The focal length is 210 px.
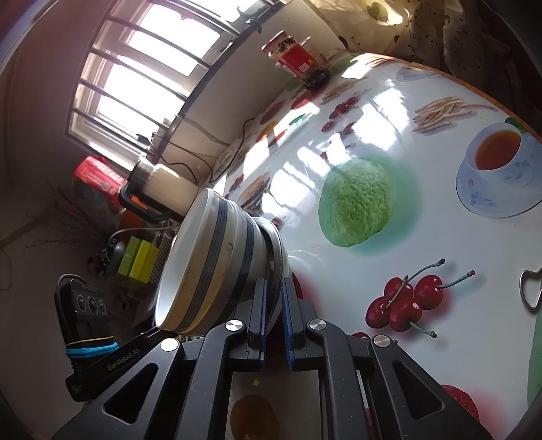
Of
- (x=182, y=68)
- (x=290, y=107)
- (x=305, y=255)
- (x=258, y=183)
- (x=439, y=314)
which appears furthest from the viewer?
(x=182, y=68)

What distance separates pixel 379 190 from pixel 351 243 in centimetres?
4.6

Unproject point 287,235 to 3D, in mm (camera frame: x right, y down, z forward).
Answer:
(16, 5, 205)

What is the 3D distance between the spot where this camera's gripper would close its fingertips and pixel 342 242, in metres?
0.062

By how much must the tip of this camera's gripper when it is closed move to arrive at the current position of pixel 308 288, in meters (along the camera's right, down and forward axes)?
(0.028, 0.009, 0.025)

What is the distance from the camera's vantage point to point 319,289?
145 millimetres

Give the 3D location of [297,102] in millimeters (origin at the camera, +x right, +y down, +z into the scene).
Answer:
(56, -266, 375)

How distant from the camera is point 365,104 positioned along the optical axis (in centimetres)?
19.6

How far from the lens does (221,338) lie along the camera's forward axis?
0.229 ft

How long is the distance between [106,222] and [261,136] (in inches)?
30.77

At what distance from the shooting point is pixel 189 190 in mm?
605

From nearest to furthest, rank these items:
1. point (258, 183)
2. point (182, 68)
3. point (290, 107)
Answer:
point (258, 183) < point (290, 107) < point (182, 68)

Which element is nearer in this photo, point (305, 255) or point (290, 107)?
point (305, 255)

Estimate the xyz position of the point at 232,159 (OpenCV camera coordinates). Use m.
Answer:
(-0.101, -0.187, 0.523)

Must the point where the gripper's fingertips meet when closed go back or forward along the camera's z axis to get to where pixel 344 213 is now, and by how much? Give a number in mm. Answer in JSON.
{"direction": "forward", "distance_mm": 30}

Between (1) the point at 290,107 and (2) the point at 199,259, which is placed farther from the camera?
(1) the point at 290,107

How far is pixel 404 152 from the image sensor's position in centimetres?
13.2

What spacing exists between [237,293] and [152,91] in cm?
78.0

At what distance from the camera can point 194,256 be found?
9.7cm

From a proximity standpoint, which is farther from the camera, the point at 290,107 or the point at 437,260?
the point at 290,107

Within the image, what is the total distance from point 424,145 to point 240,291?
0.168 meters

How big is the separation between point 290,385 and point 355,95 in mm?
323

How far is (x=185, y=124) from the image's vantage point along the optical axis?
61.9 centimetres

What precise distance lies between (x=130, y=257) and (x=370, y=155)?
767mm

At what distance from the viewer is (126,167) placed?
73.4 centimetres

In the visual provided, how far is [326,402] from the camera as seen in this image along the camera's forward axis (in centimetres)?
4.4

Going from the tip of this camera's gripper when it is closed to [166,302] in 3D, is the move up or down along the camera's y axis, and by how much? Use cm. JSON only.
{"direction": "down", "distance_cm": 2.6}
